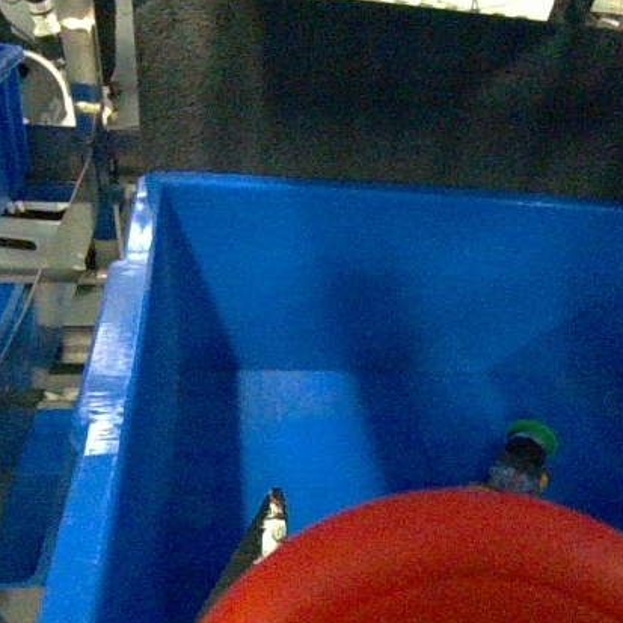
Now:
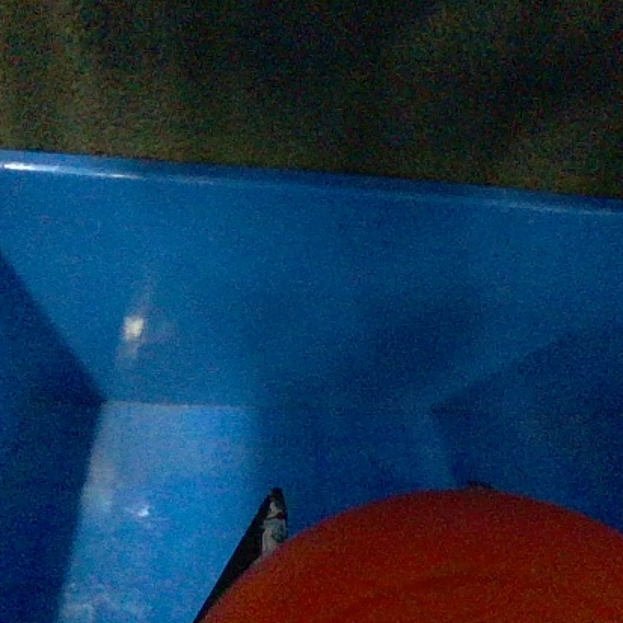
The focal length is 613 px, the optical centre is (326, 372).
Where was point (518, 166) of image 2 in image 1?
[550, 180]
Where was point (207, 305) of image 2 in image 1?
[328, 287]
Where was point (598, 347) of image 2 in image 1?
[610, 316]
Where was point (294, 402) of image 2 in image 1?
[381, 367]
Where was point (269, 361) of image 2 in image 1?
[366, 332]
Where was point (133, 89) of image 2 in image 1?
[293, 131]
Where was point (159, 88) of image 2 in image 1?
[311, 129]
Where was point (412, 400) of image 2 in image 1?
[470, 364]
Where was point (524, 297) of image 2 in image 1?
[556, 276]
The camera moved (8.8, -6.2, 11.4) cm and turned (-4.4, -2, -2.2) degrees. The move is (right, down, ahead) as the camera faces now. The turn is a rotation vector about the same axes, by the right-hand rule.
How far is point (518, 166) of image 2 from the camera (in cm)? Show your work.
Same point in image 1: (550, 180)
Lens distortion: small
With the camera's turn undone = (550, 180) rotated by (4.4, 2, 2.2) degrees = (590, 133)
Disparity in x = 590 - 518 = 72 px
Pixels from centre = 590 - 326 = 264 px
Depth = (focal length · move right - pixels from centre · move ahead) / disparity = (613 · 8.8 - 264 · 11.4) / 72 = (5394.4 - 3009.6) / 72 = 2384.8 / 72 = 33.1 cm
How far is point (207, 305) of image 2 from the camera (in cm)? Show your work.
Same point in image 1: (328, 287)
Lens distortion: small
With the camera's turn undone = (328, 287) rotated by (4.4, 2, 2.2) degrees = (354, 239)
Disparity in x = 354 - 207 = 147 px
Pixels from centre = 354 - 326 = 28 px
Depth = (focal length · move right - pixels from centre · move ahead) / disparity = (613 · 8.8 - 28 · 11.4) / 147 = (5394.4 - 319.2) / 147 = 5075.2 / 147 = 34.5 cm
